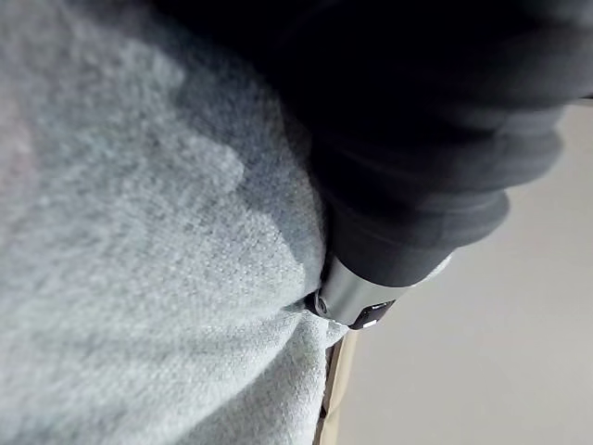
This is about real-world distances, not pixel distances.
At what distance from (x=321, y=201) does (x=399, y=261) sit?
2.3 centimetres

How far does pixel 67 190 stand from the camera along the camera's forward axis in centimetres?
3.8

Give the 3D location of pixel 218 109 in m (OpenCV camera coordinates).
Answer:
(-0.014, -0.020, 0.047)

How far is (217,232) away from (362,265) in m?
0.036

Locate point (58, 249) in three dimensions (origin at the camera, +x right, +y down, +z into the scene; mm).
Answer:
(-33, 3, 38)

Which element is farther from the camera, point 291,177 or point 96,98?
point 291,177

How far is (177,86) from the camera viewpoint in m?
0.043

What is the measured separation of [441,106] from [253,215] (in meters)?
0.038

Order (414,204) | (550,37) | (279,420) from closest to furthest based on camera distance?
(550,37), (414,204), (279,420)

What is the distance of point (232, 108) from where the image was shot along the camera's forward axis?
4.9 cm

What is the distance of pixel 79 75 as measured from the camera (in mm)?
35

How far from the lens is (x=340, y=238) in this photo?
67 millimetres

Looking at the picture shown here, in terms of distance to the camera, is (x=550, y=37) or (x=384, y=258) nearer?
(x=550, y=37)

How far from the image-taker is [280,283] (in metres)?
0.067

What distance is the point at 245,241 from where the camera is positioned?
5.6cm

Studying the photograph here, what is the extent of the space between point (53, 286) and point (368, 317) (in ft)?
0.280

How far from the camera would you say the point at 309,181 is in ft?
0.210

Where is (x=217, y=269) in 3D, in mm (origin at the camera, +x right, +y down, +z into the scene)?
(-17, 7, 54)

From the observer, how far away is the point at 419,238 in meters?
0.057

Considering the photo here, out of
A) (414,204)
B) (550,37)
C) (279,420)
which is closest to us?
(550,37)

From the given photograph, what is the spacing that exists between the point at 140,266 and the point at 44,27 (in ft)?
0.106
